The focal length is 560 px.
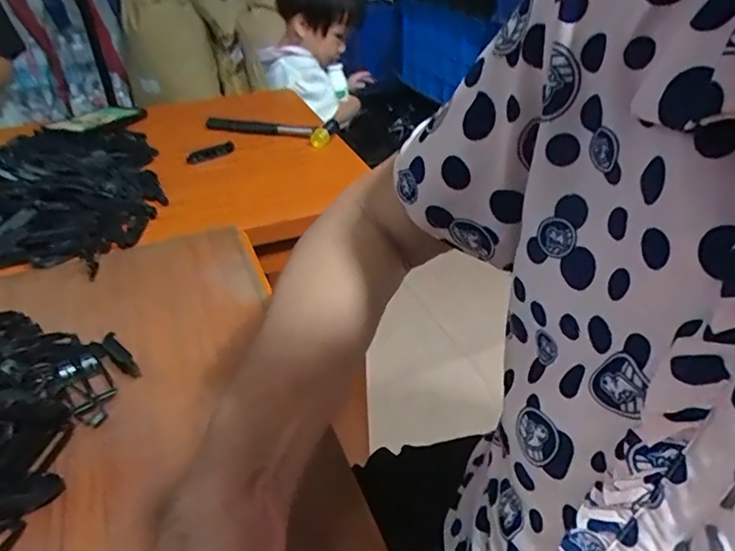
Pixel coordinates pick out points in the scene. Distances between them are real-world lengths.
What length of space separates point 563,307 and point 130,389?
343 millimetres

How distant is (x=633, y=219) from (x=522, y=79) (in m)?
0.09

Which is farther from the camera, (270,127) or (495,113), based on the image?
(270,127)

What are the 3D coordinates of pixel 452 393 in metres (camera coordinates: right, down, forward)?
(0.204, 0.282, 1.343)

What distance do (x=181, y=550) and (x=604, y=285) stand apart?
0.685ft

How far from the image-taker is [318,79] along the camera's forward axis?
45.68 inches

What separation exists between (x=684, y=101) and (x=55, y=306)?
0.53 m

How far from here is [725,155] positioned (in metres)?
0.19

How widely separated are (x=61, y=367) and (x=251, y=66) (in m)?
2.55

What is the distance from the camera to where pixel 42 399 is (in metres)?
0.41

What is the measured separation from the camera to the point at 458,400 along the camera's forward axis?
1.35 m

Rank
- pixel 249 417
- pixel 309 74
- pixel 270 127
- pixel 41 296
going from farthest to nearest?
pixel 309 74, pixel 270 127, pixel 41 296, pixel 249 417

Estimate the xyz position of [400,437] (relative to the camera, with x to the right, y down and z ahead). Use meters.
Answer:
(0.075, 0.367, 1.269)

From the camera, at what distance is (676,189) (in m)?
0.20

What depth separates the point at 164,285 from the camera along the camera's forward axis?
0.56 metres

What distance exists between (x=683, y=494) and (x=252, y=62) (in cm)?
279.7

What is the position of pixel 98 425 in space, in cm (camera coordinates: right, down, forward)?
(-20.0, 11.1, 41.6)

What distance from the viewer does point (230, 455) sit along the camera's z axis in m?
0.26

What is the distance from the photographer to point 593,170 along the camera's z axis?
249 mm

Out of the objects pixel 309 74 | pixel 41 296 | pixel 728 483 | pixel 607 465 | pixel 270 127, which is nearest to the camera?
pixel 728 483

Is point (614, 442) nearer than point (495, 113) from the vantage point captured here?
Yes

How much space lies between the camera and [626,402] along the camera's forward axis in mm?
230

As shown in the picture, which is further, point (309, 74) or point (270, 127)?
point (309, 74)
